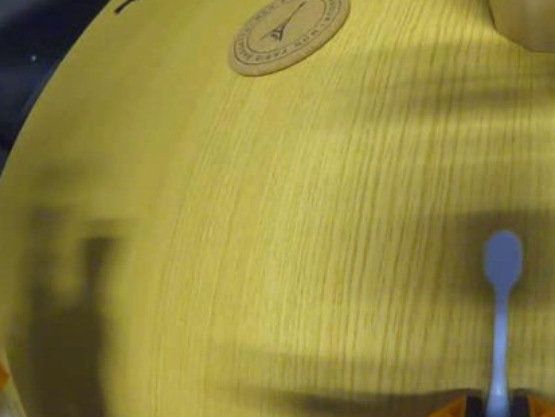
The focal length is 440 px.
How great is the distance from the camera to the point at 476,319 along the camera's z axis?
0.142 m

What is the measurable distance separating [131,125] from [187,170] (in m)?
0.117

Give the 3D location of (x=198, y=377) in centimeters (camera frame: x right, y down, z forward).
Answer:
(-5.0, 9.4, 21.1)

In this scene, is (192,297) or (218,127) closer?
(192,297)

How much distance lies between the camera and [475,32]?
0.197 m

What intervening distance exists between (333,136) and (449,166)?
0.066 metres

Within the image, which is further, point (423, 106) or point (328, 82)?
point (328, 82)

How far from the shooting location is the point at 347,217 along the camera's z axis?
19.2 cm

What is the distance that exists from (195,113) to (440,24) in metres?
0.174

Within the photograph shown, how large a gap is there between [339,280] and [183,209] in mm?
122

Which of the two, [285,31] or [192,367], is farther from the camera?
[285,31]

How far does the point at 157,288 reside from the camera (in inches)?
9.87

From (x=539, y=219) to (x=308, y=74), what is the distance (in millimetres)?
167

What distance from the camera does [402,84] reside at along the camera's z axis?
20.7cm

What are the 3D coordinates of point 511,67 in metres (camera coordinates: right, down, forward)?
(0.105, -0.079, 0.175)

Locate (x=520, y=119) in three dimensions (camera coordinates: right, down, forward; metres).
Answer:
(0.102, -0.046, 0.162)

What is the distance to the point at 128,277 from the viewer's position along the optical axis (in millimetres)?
274

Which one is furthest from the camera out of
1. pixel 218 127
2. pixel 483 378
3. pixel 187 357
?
pixel 218 127

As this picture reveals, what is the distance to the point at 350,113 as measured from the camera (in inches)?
8.57

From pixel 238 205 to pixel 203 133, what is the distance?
76 millimetres

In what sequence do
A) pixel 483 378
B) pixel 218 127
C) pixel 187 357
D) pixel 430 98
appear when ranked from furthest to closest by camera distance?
pixel 218 127
pixel 187 357
pixel 430 98
pixel 483 378

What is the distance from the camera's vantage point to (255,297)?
205mm

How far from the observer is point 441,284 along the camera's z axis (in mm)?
154
